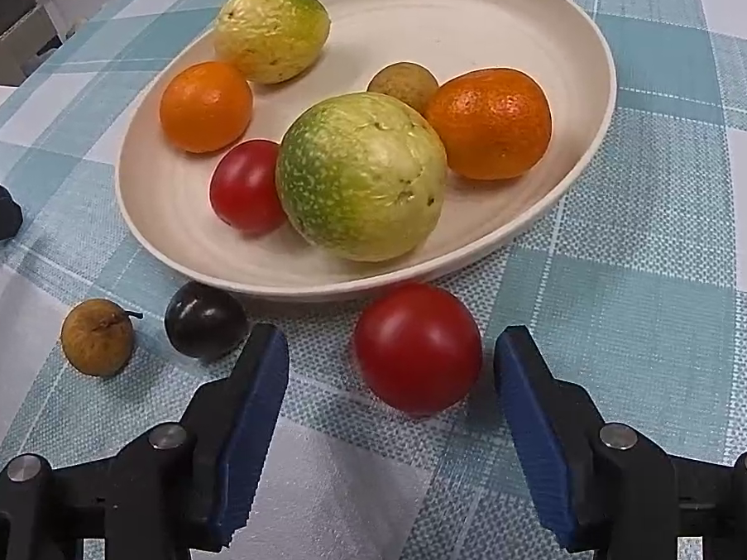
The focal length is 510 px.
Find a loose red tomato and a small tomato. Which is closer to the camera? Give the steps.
Loose red tomato: at (417, 347), depth: about 11.6 cm
Small tomato: at (247, 186), depth: about 17.0 cm
Depths: 11.6 < 17.0
Closer: loose red tomato
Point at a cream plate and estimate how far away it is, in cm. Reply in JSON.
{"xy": [564, 41], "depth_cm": 20.4}
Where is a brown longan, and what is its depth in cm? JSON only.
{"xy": [403, 84], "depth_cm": 18.2}
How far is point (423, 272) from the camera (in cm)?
13.1
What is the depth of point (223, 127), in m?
0.21
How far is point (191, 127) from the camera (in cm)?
20.8
